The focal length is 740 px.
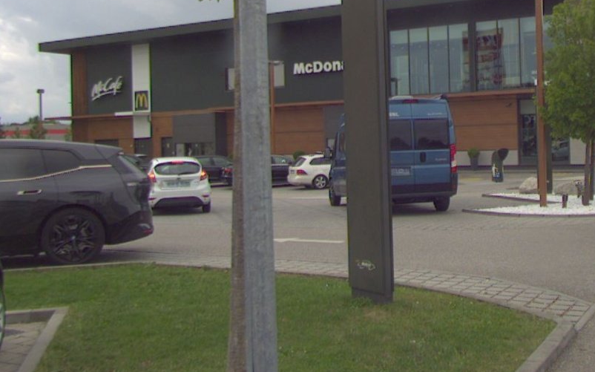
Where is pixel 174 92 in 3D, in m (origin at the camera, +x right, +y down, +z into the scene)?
(-8.14, -6.10, 50.82)

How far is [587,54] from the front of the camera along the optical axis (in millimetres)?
14382

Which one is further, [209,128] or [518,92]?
[209,128]

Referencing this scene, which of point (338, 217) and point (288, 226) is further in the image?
point (338, 217)

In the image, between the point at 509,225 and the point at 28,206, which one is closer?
the point at 28,206

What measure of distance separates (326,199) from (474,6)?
66.3ft

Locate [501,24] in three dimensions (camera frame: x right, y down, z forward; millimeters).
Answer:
(10984, -8326, 38223)

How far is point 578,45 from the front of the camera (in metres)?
14.3

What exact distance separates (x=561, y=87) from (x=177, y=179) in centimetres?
969

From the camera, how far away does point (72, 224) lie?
10.3m

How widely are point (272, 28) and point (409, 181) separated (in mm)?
12983

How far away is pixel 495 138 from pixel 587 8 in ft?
80.8

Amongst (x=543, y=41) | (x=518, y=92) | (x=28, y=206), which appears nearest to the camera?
(x=28, y=206)

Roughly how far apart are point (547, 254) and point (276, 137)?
700 centimetres

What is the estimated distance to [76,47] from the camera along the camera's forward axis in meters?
54.4

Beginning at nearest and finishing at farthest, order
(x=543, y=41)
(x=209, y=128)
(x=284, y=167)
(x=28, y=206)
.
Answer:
(x=284, y=167) < (x=28, y=206) < (x=543, y=41) < (x=209, y=128)

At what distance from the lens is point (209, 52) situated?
160ft

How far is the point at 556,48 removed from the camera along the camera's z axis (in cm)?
1550

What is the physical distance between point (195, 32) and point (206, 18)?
171 centimetres

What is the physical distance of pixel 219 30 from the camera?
4750 cm

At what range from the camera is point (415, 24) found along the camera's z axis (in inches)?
1596

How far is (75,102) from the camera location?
56112 mm

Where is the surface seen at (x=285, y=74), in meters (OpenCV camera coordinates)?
(-0.05, -0.45, 3.09)
